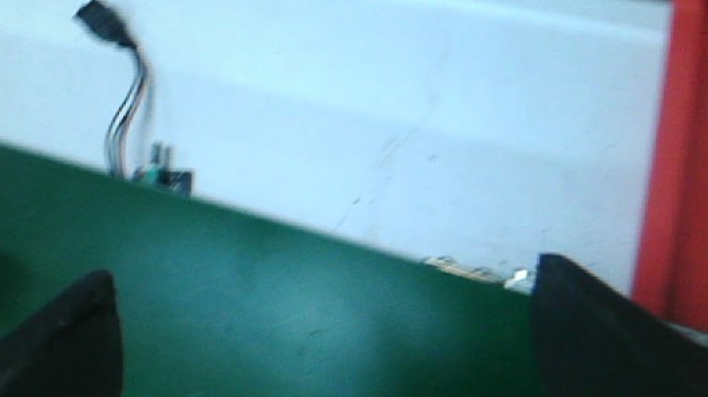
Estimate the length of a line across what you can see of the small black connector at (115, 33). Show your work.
True span: about 4.1 cm
Edges: (85, 4), (133, 49)
Apparent span = sqrt((133 - 85)^2 + (49 - 4)^2) = 66 px
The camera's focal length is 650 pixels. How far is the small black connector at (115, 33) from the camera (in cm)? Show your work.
Depth = focal length * true span / apparent span = 650 * 4.1 / 66 = 40.4 cm
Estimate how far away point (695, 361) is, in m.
0.08
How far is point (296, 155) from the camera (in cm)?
35.4
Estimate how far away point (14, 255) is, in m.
0.30
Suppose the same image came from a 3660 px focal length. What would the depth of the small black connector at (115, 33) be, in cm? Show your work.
Depth = focal length * true span / apparent span = 3660 * 4.1 / 66 = 227.4 cm
